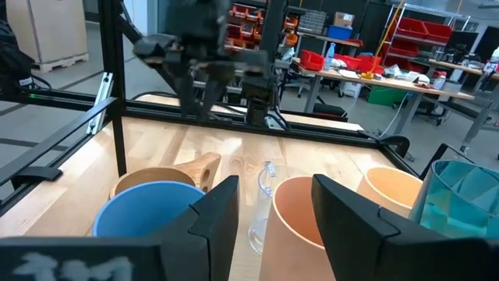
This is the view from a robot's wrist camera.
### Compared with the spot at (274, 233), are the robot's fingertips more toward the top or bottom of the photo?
The robot's fingertips are closer to the top edge than the spot at (274, 233).

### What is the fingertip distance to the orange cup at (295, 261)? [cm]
About 7.9 cm from the orange cup at (295, 261).

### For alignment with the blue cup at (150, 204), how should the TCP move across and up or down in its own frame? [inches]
It's 3.7 in to the left and 2.6 in down in the gripper's frame.

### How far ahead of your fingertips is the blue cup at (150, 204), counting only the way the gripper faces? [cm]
That'd be 8.2 cm.

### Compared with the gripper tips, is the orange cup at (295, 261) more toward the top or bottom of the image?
The orange cup at (295, 261) is nearer the bottom of the image than the gripper tips.

